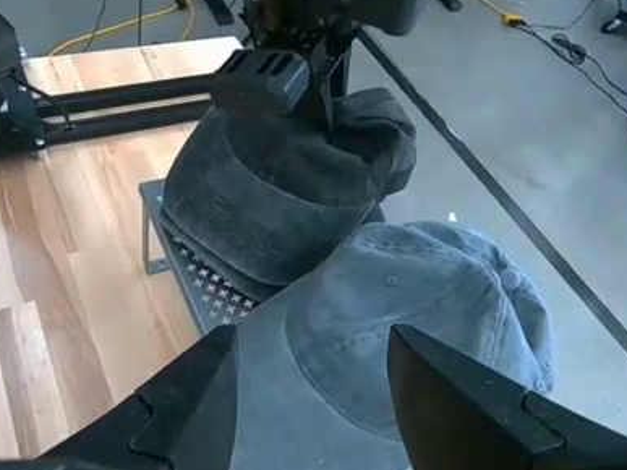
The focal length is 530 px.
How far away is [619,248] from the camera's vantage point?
2125 mm

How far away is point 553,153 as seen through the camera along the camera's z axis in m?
2.428

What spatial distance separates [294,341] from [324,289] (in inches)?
1.66

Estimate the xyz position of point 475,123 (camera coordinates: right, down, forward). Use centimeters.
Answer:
(71.3, -49.1, 241.8)

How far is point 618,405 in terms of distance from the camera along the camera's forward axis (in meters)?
1.648

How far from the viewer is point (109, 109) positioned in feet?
2.358

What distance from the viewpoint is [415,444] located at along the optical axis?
3.53 inches

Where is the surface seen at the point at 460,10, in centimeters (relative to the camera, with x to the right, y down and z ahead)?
(81.7, -125.6, 305.8)

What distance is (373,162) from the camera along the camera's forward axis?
429 mm

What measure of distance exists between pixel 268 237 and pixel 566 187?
7.091ft

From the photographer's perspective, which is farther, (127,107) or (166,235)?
(127,107)

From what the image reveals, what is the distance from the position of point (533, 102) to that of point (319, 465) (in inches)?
105.24

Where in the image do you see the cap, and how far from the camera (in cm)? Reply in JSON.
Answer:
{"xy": [350, 323], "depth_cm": 34.9}

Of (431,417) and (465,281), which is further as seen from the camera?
(465,281)

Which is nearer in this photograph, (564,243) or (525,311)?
(525,311)

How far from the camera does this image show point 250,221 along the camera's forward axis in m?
0.430

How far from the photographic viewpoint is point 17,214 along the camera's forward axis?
1.916ft

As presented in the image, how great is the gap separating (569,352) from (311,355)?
64.41 inches
